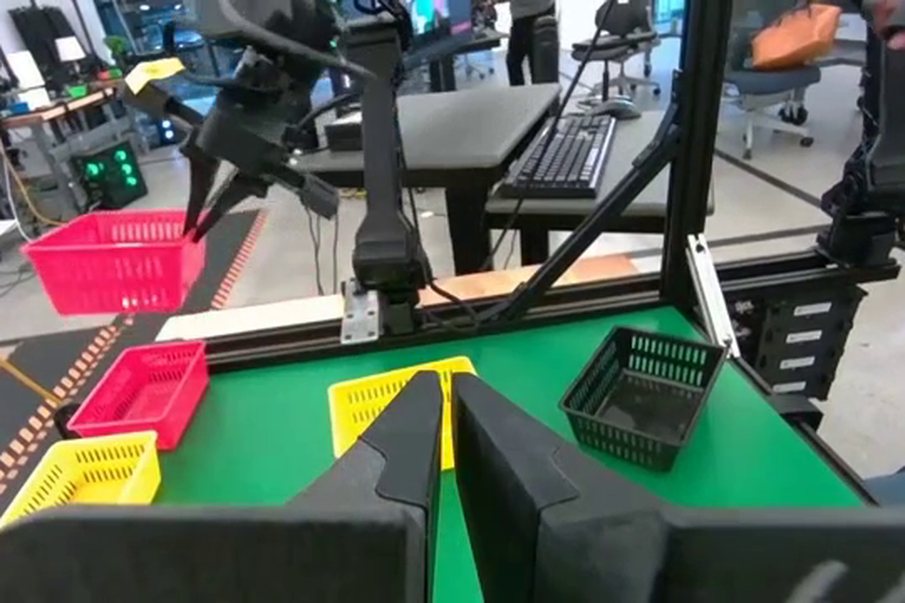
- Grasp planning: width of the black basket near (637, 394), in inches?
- approximately 4.5 inches
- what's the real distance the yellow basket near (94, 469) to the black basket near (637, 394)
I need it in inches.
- approximately 22.8 inches
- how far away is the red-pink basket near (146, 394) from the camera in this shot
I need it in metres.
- approximately 0.697 metres
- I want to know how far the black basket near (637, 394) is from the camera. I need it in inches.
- approximately 22.6 inches
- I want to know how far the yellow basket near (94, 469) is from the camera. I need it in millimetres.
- approximately 566 millimetres
